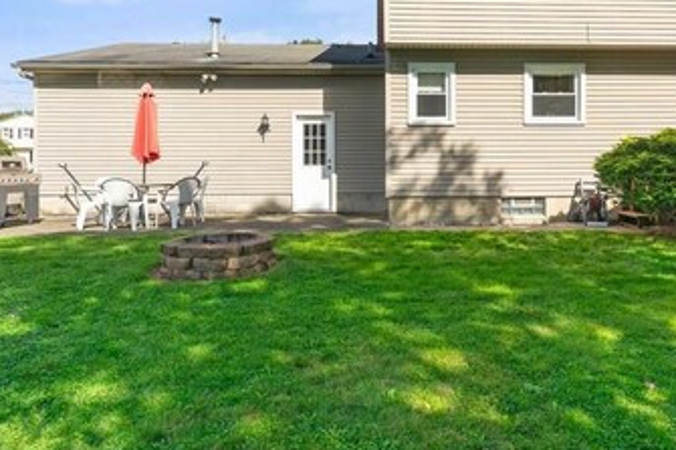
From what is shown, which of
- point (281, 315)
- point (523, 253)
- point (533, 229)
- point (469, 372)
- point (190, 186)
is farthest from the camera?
point (190, 186)

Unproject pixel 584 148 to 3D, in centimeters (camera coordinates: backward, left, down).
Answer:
(-1050, -483, -148)

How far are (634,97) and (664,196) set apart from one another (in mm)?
3275

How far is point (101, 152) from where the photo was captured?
1363 cm

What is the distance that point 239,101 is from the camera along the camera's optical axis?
13.2m

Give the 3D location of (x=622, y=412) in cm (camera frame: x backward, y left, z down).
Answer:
(-309, -158, 103)

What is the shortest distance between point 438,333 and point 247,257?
9.25 ft

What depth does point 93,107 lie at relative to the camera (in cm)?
1352

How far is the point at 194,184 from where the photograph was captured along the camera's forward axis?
11.8 meters

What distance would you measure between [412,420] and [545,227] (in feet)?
25.1

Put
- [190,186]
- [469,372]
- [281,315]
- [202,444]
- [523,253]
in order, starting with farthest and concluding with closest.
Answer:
[190,186] → [523,253] → [281,315] → [469,372] → [202,444]

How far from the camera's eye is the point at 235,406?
3.50 m

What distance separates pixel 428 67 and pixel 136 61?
676 cm

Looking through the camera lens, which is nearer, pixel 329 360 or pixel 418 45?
pixel 329 360

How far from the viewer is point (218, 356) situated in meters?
4.28

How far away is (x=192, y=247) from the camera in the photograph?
21.8 ft

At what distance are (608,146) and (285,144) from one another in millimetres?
7028

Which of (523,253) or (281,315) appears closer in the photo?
(281,315)

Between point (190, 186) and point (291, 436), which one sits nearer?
point (291, 436)

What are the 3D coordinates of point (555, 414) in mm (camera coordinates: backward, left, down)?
(-3123, -1204, 1032)

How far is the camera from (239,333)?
4709 mm

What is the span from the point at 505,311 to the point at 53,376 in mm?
3349

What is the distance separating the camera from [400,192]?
10879 mm
